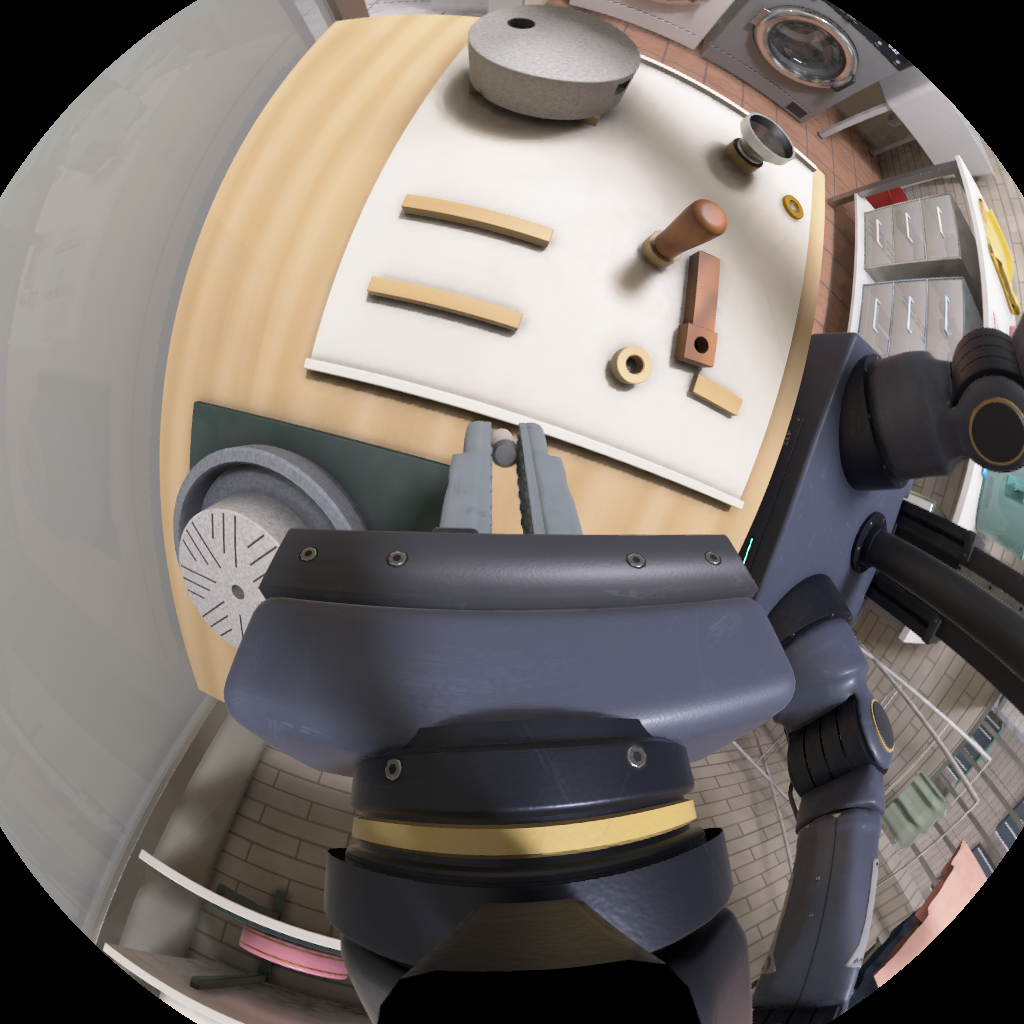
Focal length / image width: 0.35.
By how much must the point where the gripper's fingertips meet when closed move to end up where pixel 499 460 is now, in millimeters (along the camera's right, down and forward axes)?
(-1, 11, -16)

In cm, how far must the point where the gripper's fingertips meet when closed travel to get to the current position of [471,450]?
3.2

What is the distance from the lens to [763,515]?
1.105ft

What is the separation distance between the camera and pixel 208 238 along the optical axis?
178 millimetres

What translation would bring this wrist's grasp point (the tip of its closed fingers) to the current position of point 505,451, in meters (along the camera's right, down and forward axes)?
(0.001, 0.007, -0.017)

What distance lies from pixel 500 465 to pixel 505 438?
0.44 inches

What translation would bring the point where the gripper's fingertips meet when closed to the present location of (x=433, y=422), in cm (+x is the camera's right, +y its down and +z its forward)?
(-5.4, -3.4, 9.7)

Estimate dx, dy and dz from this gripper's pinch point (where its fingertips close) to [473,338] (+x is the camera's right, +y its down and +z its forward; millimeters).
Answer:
(-23, -89, 71)

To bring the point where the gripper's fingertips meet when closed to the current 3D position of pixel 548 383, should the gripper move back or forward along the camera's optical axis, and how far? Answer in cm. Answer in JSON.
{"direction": "forward", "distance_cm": 8.5}

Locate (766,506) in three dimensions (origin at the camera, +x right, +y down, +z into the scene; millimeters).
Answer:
(282, -6, 334)

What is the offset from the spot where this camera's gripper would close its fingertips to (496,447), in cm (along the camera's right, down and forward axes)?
(-0.3, 0.6, -1.7)

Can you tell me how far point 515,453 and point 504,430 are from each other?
35 millimetres

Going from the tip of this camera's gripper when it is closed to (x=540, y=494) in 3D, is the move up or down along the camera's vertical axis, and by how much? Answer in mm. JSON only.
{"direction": "down", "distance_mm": 26}

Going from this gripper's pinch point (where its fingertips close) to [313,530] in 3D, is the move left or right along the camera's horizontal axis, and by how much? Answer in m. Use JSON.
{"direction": "left", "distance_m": 0.043}

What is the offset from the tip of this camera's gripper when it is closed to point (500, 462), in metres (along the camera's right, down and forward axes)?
(-0.001, 0.012, -0.015)

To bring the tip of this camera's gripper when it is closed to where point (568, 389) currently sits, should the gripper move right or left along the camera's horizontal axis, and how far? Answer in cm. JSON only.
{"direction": "right", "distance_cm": 4.4}

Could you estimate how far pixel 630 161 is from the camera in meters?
0.183

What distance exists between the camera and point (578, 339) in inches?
9.30

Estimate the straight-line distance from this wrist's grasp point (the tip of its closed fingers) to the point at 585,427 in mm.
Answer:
117
